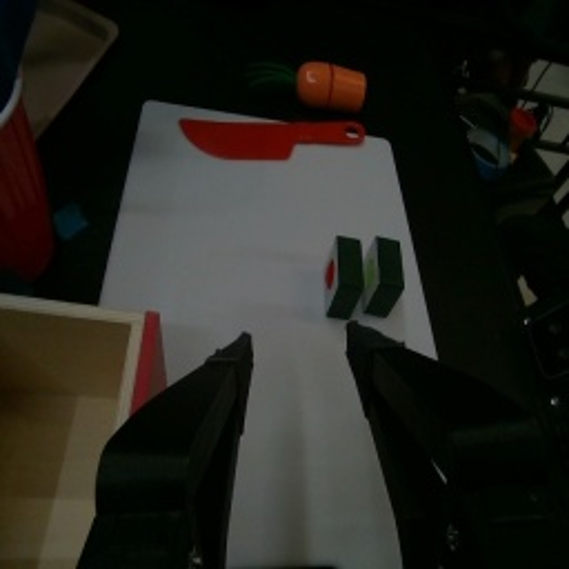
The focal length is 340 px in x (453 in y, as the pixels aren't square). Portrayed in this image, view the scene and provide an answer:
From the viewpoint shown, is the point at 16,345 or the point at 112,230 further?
the point at 112,230

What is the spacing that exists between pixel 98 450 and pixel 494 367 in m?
0.296

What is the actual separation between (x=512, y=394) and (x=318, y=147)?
240 millimetres

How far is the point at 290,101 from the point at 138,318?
11.29 inches

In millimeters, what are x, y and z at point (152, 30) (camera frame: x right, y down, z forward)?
(-151, -223, 385)

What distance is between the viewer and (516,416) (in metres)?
0.074

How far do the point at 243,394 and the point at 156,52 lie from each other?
1.158ft

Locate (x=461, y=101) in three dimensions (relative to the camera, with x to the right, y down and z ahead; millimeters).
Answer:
(391, -318, 753)

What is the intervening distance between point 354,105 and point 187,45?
0.195m

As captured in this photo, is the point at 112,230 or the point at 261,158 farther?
the point at 261,158

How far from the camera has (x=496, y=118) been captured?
739 millimetres

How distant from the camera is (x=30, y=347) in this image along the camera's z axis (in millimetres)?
165

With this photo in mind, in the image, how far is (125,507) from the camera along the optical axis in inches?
2.74

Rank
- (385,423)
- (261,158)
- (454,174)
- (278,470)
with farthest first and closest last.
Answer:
(454,174) → (261,158) → (278,470) → (385,423)

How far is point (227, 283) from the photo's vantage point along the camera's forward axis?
10.54 inches

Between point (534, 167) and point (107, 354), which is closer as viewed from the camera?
point (107, 354)

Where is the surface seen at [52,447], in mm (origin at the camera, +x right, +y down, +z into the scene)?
(-134, 67, 195)

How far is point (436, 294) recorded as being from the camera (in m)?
0.303

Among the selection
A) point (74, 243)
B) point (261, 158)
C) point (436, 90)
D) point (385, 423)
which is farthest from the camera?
point (436, 90)

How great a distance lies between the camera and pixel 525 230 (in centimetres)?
58.2

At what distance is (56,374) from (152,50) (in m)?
0.297

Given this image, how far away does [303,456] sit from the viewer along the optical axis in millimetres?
226

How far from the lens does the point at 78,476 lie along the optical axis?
193 mm
